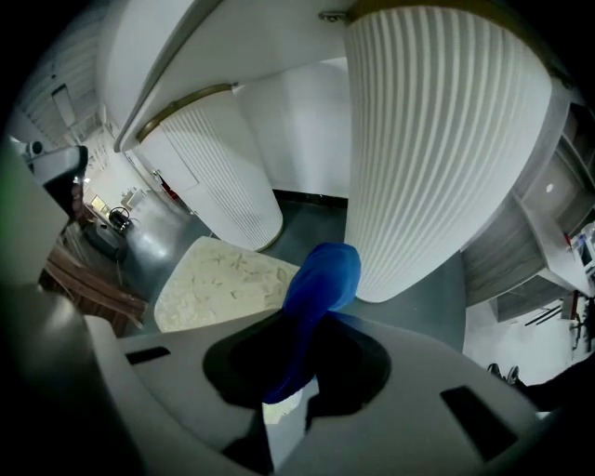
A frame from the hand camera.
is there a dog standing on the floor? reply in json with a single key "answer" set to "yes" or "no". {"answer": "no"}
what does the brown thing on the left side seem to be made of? it seems to be made of wood.
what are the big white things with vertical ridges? they look like the rounded, fluted bases of a counter or table.
Is the spot near (218, 278) less than 320mm from the camera? Yes
